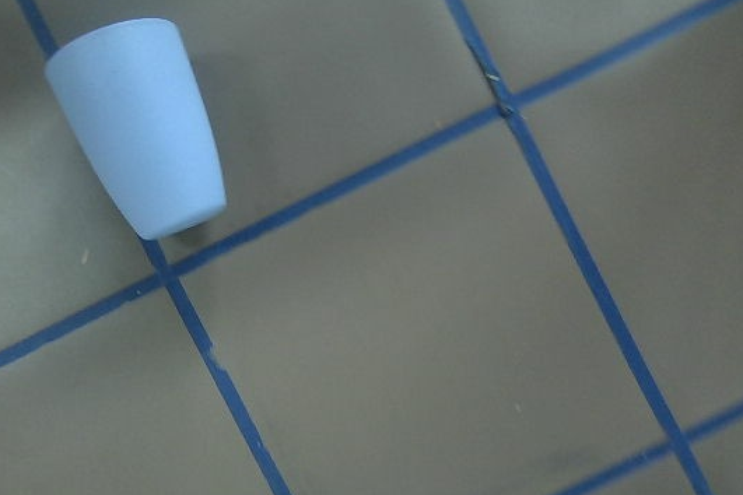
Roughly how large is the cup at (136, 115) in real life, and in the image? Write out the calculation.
Physical size ~ 11.0 cm
Edge pixels: (102, 28), (182, 228)
Size in pixels = sqrt((182 - 102)**2 + (228 - 28)**2) = 215 px
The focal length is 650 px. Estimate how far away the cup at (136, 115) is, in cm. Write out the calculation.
Distance = focal length * physical size / size in pixels = 650 * 11.0 / 215 = 33.3 cm
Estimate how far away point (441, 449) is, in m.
0.41
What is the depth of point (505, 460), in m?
0.41
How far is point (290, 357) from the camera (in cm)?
41.4
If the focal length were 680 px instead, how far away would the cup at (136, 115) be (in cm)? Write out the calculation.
Distance = focal length * physical size / size in pixels = 680 * 11.0 / 215 = 34.8 cm
